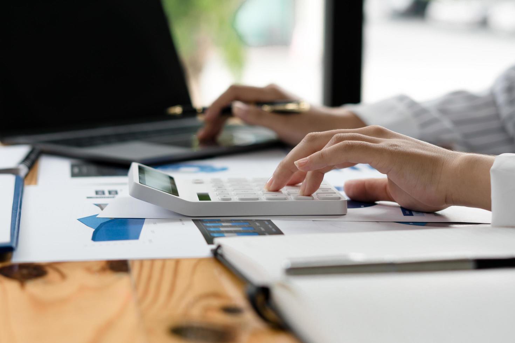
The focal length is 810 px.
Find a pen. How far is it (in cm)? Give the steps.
Pixel: (263, 105)
Edges: (166, 110), (308, 106)
Size in the image = √((308 − 166)² + (110 − 106)²) = 142 px
Physical size ≈ 15.2 cm
Depth = focal length × physical size ÷ size in the image = 810 × 15.2 ÷ 142 = 86.7 cm
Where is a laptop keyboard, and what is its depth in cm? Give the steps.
Pixel: (132, 137)
Edges: (48, 142), (196, 131)
Size in the image = √((196 − 48)² + (142 − 131)²) = 148 px
Physical size ≈ 15.9 cm
Depth = focal length × physical size ÷ size in the image = 810 × 15.9 ÷ 148 = 87.0 cm
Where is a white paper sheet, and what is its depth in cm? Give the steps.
Pixel: (130, 237)
Edges: (21, 225), (429, 225)
Size in the image = 429 − 21 = 408 px
Physical size ≈ 28.5 cm
Depth = focal length × physical size ÷ size in the image = 810 × 28.5 ÷ 408 = 56.6 cm
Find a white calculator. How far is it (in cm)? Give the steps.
Pixel: (229, 196)
Edges: (129, 187), (347, 207)
Size in the image = √((347 − 129)² + (207 − 187)²) = 219 px
Physical size ≈ 16.3 cm
Depth = focal length × physical size ÷ size in the image = 810 × 16.3 ÷ 219 = 60.3 cm
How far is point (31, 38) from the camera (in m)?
0.85
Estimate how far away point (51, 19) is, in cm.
86.9
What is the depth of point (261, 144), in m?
0.85
